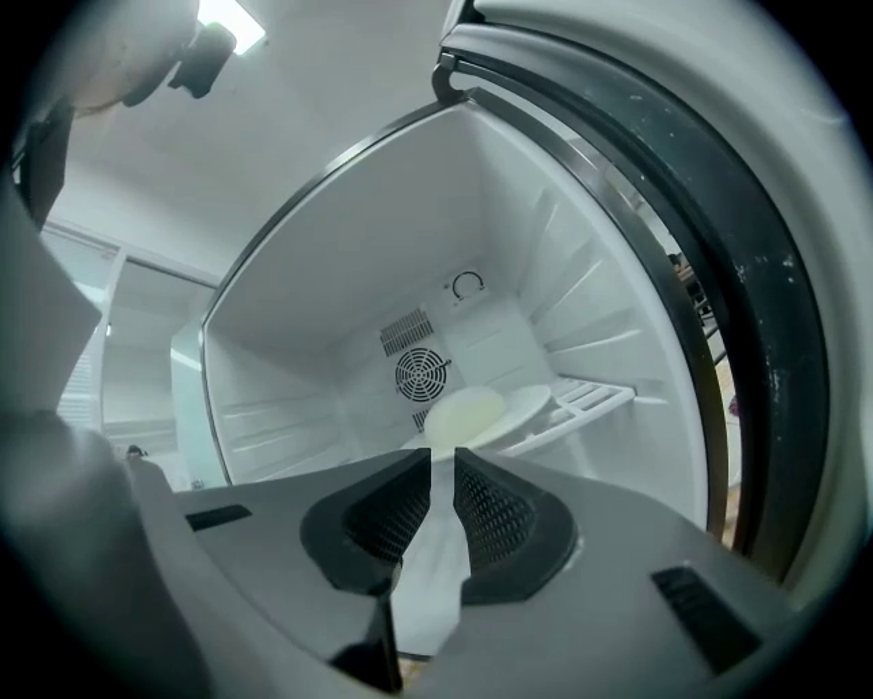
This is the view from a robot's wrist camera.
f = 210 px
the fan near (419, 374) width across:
0.081 m
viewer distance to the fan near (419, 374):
0.310 m
